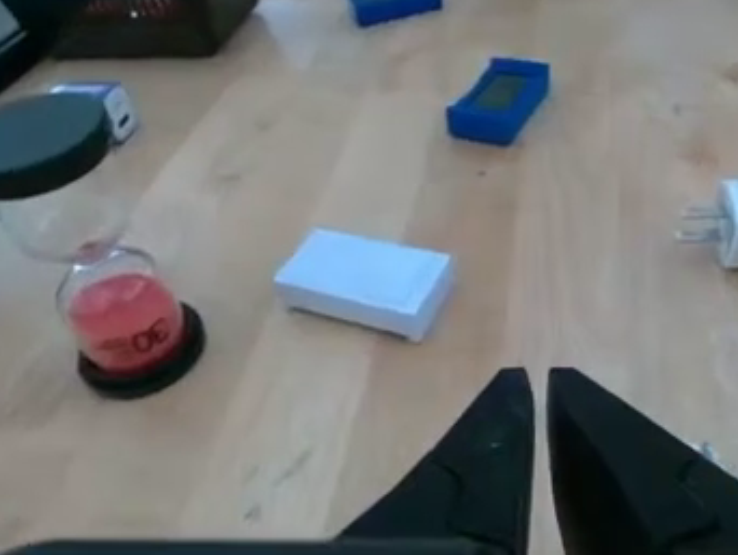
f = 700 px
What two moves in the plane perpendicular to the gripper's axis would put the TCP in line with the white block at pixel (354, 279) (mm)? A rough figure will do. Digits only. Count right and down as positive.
(-53, 38)
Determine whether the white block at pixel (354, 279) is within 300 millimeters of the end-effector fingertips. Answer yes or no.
yes
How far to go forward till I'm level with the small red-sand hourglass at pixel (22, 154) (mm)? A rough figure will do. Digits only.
92
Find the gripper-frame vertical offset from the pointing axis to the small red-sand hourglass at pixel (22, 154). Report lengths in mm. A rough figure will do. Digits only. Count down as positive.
-20
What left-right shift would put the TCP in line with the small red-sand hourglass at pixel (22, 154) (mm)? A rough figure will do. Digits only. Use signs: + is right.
-132
